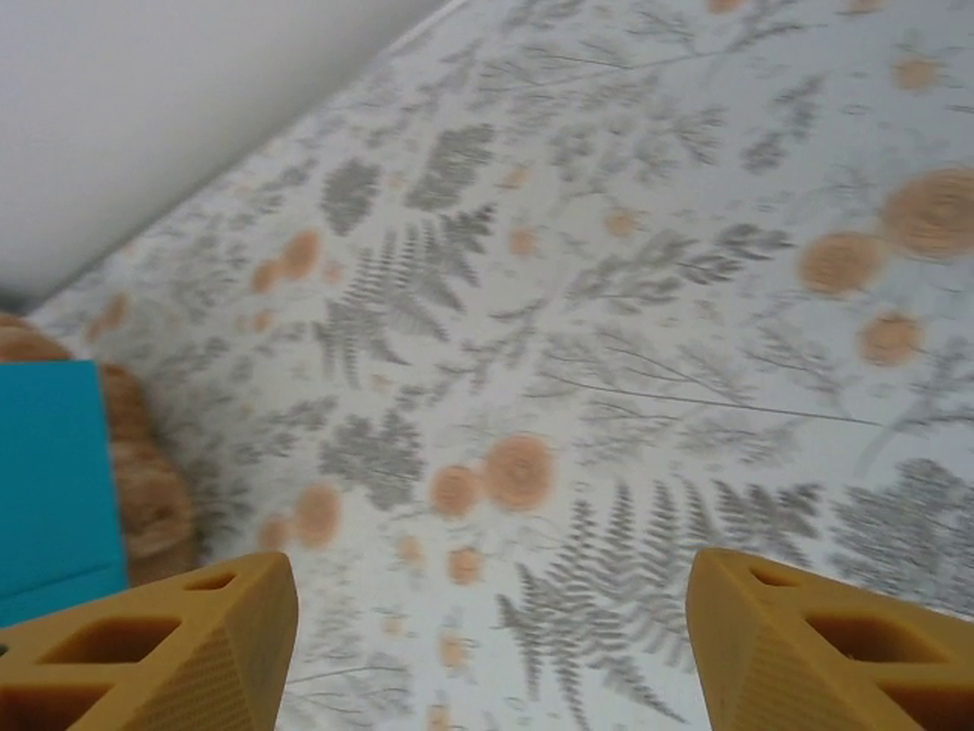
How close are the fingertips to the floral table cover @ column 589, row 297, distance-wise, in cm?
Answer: 23.6 cm
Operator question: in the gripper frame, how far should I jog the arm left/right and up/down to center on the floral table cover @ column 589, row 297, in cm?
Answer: 5.2 cm right, then 3.5 cm down
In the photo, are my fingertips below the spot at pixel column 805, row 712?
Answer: no
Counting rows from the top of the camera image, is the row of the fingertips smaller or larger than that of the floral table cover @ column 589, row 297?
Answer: larger
